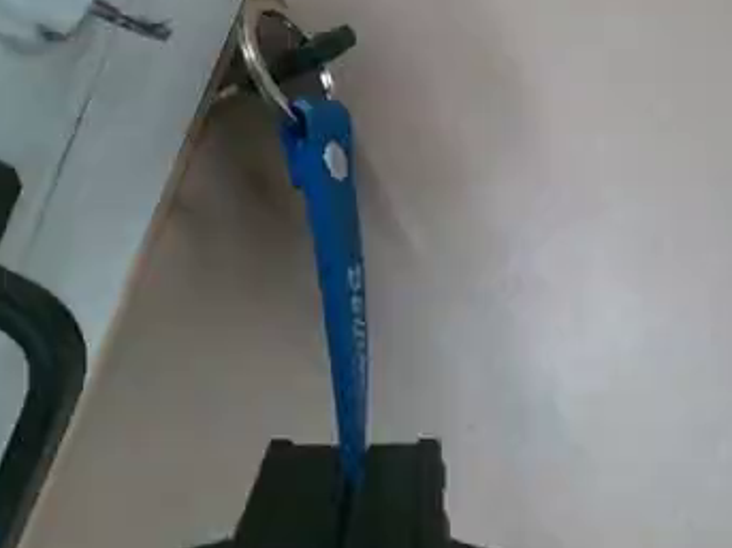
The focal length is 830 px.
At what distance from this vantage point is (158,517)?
1.135 ft

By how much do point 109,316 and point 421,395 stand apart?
12.2cm

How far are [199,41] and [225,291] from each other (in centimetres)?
10.5

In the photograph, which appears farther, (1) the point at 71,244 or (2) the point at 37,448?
(1) the point at 71,244

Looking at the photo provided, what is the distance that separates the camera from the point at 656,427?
321 millimetres

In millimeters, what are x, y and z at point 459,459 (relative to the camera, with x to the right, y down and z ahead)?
(38, 73, 331)

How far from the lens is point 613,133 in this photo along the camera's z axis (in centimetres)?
30.0

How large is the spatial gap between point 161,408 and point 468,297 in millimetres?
130

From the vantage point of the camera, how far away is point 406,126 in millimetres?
306

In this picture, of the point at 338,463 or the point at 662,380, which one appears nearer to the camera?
the point at 338,463

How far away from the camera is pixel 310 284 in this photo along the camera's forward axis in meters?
0.32

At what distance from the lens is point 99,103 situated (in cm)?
20.4

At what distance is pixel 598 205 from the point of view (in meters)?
0.30

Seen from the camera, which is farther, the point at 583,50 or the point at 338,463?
the point at 583,50

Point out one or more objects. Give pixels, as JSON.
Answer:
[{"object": "key", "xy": [338, 286]}, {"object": "metal ring", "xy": [250, 54]}]

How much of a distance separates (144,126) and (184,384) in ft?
0.41

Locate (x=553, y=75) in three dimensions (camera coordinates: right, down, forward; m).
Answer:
(0.069, -0.073, 0.297)

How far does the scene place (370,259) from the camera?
0.32m
